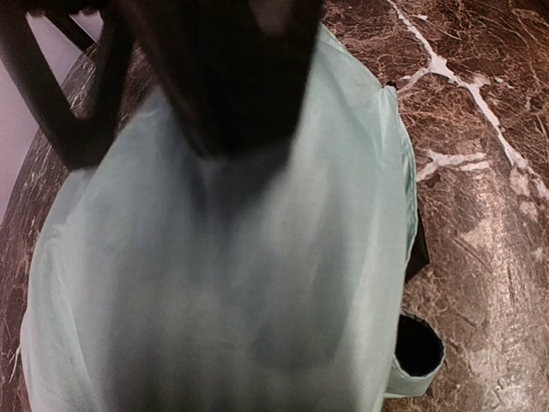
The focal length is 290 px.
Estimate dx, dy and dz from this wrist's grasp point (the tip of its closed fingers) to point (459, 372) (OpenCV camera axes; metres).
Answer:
(0.072, 0.010, -0.008)

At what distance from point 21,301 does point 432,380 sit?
0.36m

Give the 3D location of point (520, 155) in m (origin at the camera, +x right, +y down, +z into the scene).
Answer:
(0.121, -0.025, 0.104)

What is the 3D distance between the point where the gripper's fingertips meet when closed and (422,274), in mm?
68

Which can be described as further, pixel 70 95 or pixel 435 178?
pixel 70 95

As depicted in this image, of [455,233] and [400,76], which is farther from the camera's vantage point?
[400,76]

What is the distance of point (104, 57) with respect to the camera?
7.6 centimetres

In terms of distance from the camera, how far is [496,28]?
132 millimetres

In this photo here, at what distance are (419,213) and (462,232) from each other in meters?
0.02

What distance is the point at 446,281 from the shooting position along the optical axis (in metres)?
0.10

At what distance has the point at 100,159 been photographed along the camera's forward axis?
0.08 metres

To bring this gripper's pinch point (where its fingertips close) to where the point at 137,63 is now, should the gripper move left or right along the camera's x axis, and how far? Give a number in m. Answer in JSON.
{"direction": "left", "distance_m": 0.163}

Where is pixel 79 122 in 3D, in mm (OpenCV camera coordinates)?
(-56, -25, 72)

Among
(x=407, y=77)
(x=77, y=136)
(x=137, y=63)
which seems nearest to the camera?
(x=77, y=136)

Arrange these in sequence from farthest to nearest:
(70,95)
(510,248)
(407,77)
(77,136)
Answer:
(70,95)
(407,77)
(510,248)
(77,136)

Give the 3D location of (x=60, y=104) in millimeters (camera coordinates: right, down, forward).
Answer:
(-60, -30, 67)

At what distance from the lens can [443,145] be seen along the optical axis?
12.3cm

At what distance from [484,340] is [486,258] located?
1.31 inches

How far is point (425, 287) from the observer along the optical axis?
0.343 feet

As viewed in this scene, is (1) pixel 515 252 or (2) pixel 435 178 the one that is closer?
(1) pixel 515 252

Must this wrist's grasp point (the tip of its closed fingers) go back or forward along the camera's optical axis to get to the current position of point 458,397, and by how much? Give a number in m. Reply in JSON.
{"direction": "back", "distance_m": 0.041}

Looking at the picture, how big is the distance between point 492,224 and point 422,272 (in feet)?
0.13

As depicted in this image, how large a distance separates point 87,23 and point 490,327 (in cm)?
86.1

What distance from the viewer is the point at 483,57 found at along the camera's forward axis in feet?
0.42

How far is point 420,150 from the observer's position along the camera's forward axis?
127mm

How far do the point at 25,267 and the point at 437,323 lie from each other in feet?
1.23

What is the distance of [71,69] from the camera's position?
502 mm
